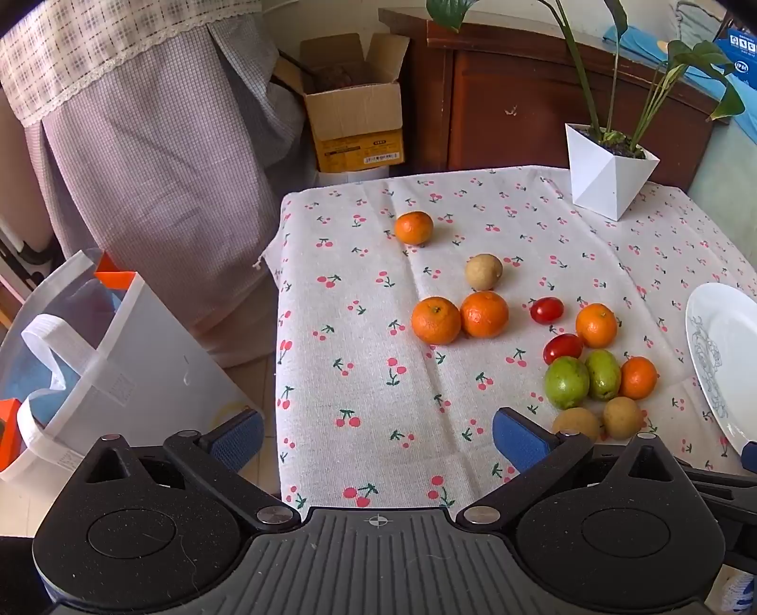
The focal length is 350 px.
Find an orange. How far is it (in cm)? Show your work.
Location: (485, 312)
Edges: (484, 291), (484, 337)
Size in the image = 337 − 291 = 46 px
Physical size ≈ 3.0 cm
Distance from the camera = focal length × physical size / size in the image = 350 × 3.0 / 46 = 22.8 cm
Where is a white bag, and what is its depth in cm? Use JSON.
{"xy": [140, 379], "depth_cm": 26.4}
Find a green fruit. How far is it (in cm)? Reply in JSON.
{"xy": [566, 381], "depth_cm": 18.3}
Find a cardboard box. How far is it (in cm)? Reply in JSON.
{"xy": [356, 120], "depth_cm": 41.2}
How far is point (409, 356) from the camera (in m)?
0.220
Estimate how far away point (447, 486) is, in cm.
17.3
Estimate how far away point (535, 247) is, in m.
0.288
